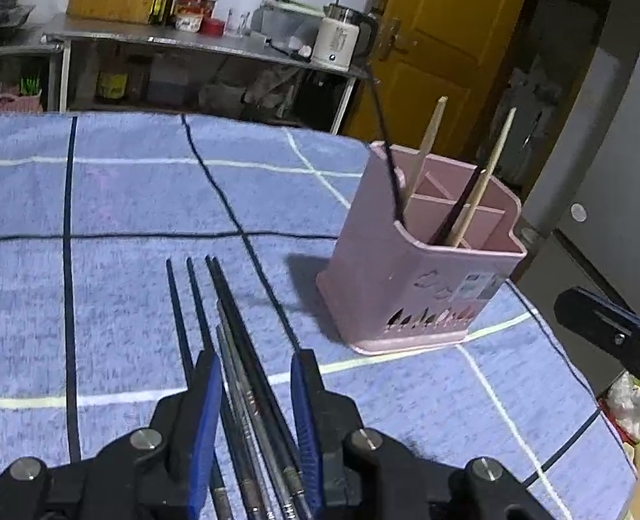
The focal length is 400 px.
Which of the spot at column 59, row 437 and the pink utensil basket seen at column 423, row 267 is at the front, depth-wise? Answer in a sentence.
Looking at the spot at column 59, row 437 and the pink utensil basket seen at column 423, row 267, what sits nearer the lens is the spot at column 59, row 437.

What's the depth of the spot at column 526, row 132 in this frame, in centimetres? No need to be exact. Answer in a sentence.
The spot at column 526, row 132 appears at a camera distance of 361 cm.

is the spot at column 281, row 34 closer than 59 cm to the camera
no

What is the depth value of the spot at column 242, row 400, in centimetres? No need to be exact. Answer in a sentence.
Seen from the camera, the spot at column 242, row 400 lies at a depth of 25 cm.

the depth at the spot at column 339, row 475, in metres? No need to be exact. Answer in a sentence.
The depth of the spot at column 339, row 475 is 0.07 m.

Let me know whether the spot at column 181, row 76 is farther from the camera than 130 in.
no

